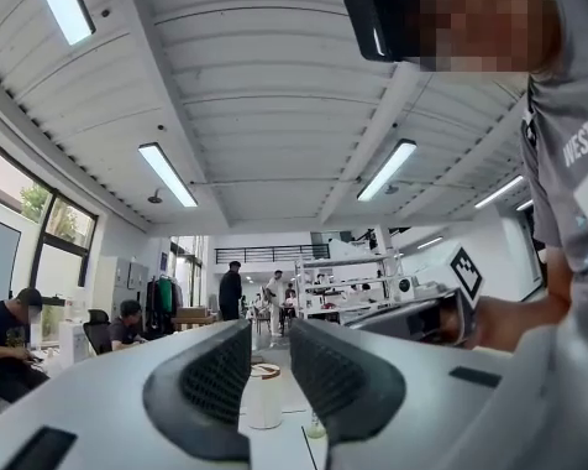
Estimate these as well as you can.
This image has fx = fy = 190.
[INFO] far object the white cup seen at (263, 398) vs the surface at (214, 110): the surface at (214, 110)
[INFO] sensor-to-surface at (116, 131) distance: 1.28 m
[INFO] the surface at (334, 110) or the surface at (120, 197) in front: the surface at (334, 110)
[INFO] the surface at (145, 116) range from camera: 1.26 m
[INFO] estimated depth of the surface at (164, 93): 0.99 m
